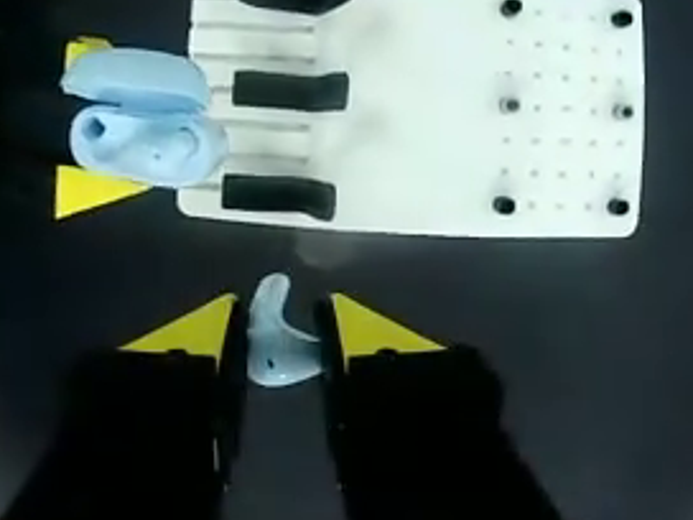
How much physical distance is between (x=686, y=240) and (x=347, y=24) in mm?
281

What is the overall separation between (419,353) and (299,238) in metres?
0.237

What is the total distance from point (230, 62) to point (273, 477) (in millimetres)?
289

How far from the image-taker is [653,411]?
36.2 cm

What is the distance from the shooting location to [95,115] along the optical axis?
0.156m

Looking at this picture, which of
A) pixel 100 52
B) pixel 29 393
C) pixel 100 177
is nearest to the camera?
pixel 100 52

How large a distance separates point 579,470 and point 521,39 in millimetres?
320

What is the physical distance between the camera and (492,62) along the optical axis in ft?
0.989

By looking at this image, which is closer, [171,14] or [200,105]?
[200,105]

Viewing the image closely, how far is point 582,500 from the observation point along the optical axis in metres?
0.379

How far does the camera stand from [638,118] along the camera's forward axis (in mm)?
308

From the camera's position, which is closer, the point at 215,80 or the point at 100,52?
the point at 100,52

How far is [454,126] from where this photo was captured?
0.310 metres

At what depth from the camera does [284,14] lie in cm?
29.5

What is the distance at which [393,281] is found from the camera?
337mm

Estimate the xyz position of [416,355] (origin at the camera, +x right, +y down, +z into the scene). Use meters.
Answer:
(0.013, 0.018, 0.099)

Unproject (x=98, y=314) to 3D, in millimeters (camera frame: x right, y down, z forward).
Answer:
(-167, 45, 344)
